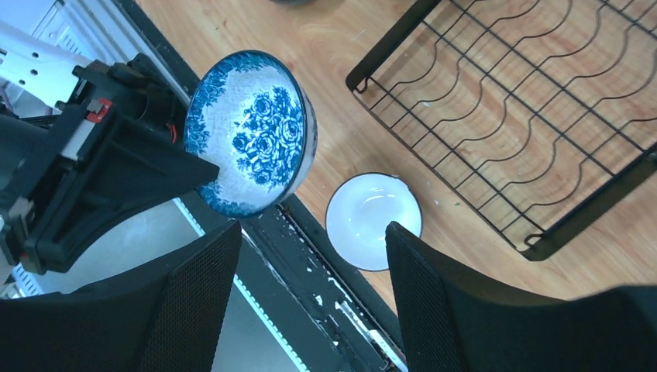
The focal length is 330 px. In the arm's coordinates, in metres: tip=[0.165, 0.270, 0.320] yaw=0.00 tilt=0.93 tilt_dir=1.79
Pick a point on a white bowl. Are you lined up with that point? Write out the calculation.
White bowl: at (373, 201)
Where the gripper would land if lowered vertically: (383, 206)
Gap right in the picture ≈ -0.012 m
Gap up in the picture ≈ 0.007 m
Picture right, in the arm's axes = (cos(yaw), sin(yaw)) = (cos(0.00), sin(0.00)) = (1.000, 0.000)
Picture up, in the arm's axes = (-sin(yaw), cos(yaw)) = (0.000, 1.000)
Move = gap right × picture right + gap up × picture up = -0.012 × (1.000, 0.000) + 0.007 × (0.000, 1.000) = (-0.012, 0.007) m
Target = tip + move = (0.165, 0.270) + (-0.012, 0.007) = (0.153, 0.277) m
Distance to move = √((-0.012)² + 0.007²) = 0.014 m
Lined up (within 0.02 m)? 0.014 < 0.02, so yes
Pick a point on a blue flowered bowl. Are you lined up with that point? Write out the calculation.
Blue flowered bowl: at (252, 123)
Where the gripper would land if lowered vertically: (383, 206)
Gap right in the picture ≈ -0.089 m
Gap up in the picture ≈ 0.074 m
Picture right, in the arm's axes = (cos(yaw), sin(yaw)) = (cos(0.00), sin(0.00)) = (1.000, 0.000)
Picture up, in the arm's axes = (-sin(yaw), cos(yaw)) = (0.000, 1.000)
Move = gap right × picture right + gap up × picture up = -0.089 × (1.000, 0.000) + 0.074 × (0.000, 1.000) = (-0.089, 0.074) m
Target = tip + move = (0.165, 0.270) + (-0.089, 0.074) = (0.076, 0.344) m
Distance to move = √((-0.089)² + 0.074²) = 0.116 m
Lined up (within 0.02 m)? 0.116 ≥ 0.02, so no
